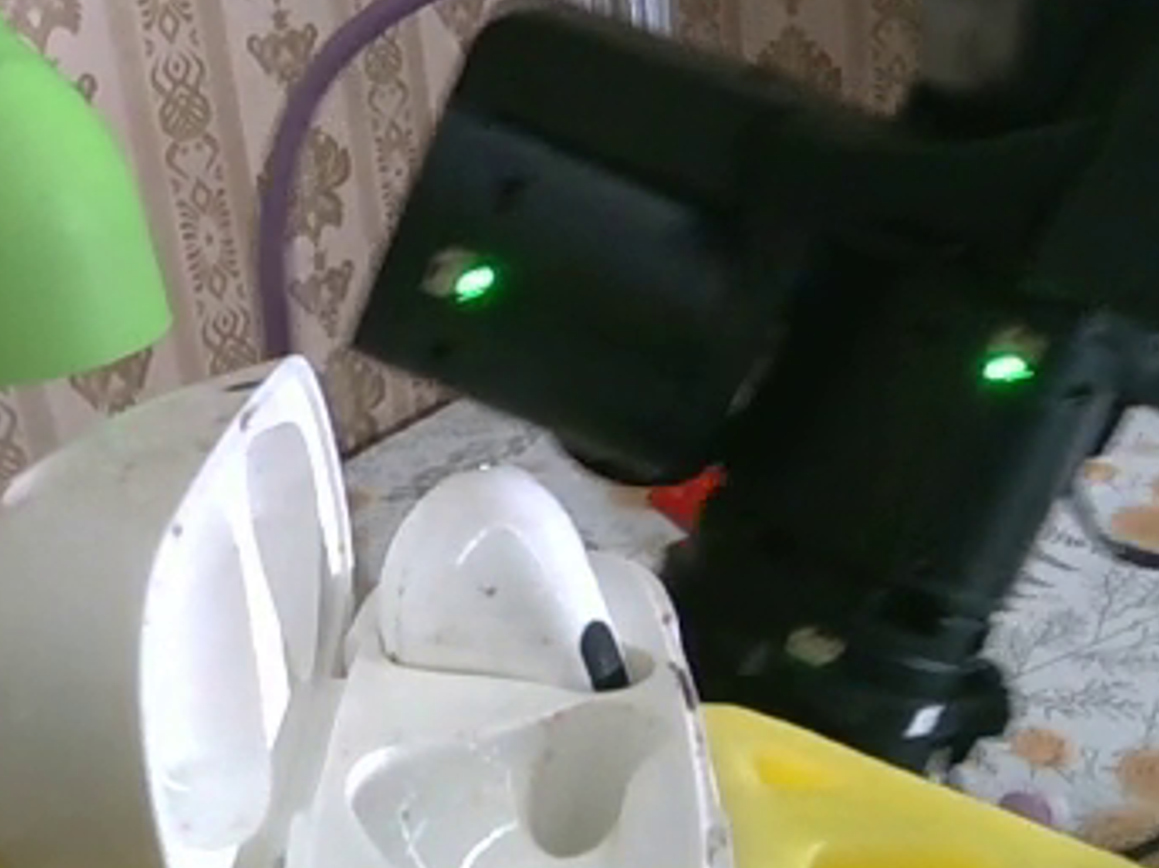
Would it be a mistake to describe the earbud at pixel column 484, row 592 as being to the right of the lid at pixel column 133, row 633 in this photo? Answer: No.
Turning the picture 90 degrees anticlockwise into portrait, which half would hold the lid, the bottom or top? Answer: Bottom.
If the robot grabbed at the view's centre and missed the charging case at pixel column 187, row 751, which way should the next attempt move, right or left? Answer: Left.
